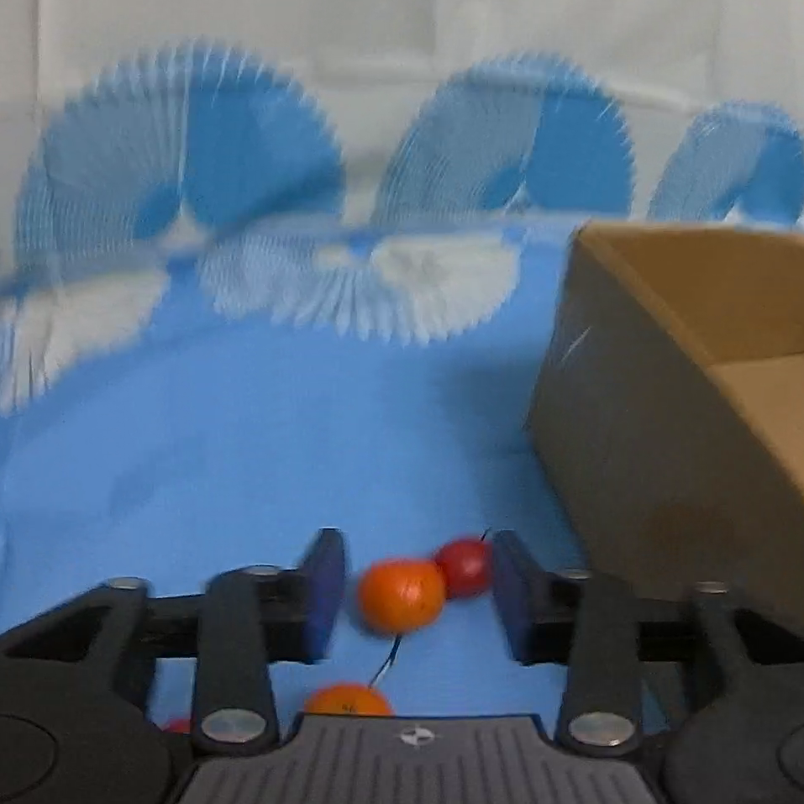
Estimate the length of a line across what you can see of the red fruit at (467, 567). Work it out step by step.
Physical span ≈ 2.9 cm
Endpoints: (456, 540), (479, 595)
Span in pixels = √((479 - 456)² + (595 - 540)²) = 60 px
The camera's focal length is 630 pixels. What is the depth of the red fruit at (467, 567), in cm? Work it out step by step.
Distance from the camera = focal length × physical span / span in pixels = 630 × 2.9 / 60 = 30.4 cm
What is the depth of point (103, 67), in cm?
37.0
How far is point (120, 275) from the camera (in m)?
0.455
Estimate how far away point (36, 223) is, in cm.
40.1
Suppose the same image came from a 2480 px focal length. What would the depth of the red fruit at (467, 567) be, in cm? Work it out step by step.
Distance from the camera = focal length × physical span / span in pixels = 2480 × 2.9 / 60 = 119.9 cm
